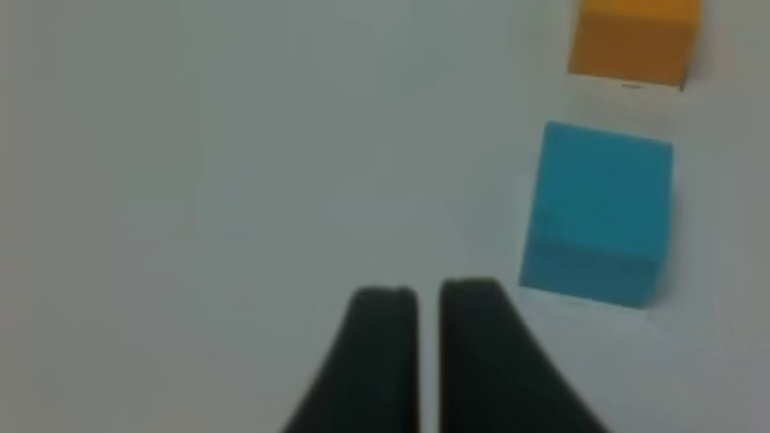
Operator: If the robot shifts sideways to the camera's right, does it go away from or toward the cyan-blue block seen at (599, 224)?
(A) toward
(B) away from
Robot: (A) toward
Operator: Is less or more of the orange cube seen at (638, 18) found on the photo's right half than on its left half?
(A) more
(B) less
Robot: (A) more
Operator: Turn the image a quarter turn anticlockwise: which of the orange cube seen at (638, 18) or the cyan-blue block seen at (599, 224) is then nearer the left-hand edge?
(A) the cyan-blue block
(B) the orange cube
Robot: (B) the orange cube
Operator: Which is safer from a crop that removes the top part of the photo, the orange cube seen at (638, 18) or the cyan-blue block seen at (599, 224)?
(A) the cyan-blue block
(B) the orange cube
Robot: (A) the cyan-blue block
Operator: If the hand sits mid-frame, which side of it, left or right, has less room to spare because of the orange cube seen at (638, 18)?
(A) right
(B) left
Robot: (A) right
